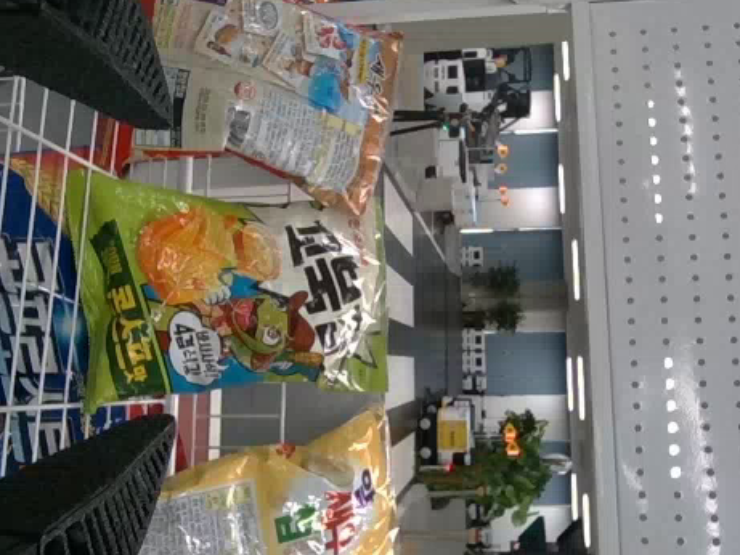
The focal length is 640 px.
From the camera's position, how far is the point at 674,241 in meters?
0.47

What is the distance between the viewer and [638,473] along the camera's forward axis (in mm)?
453

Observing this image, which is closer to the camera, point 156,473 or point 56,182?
point 156,473

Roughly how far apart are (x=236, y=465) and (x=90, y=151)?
0.788ft

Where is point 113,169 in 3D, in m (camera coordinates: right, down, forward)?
(-0.185, -0.079, 0.470)

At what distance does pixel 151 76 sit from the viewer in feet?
0.46

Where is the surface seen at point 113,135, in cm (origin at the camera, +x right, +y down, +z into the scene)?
(-18.7, -10.4, 47.4)

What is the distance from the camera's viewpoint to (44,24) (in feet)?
0.37

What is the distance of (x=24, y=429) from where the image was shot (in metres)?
0.46

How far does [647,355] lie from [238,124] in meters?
0.35

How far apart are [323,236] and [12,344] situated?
22.5 cm

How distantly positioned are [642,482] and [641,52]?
0.34 metres

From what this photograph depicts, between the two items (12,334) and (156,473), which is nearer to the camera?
(156,473)

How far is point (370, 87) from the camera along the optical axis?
52.3cm

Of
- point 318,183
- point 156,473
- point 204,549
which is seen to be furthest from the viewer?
point 318,183

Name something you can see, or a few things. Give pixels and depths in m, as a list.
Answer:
- green snack bag (227, 287): 0.446 m

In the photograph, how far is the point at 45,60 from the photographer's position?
0.412 feet

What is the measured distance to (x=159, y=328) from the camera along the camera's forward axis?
1.397 ft
